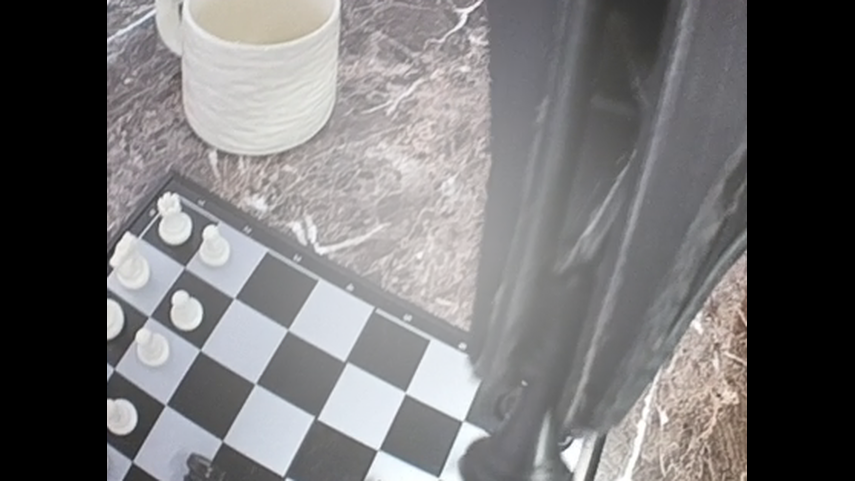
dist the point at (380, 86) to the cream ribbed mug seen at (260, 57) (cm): 13.1
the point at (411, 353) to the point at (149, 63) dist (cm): 27.4
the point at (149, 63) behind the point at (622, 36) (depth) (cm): 26.4
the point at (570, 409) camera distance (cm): 6.8
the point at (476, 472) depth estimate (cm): 7.8
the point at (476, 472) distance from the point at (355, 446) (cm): 16.7
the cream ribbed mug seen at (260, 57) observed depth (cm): 24.7
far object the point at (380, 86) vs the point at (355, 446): point at (380, 86)
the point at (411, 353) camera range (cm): 25.8
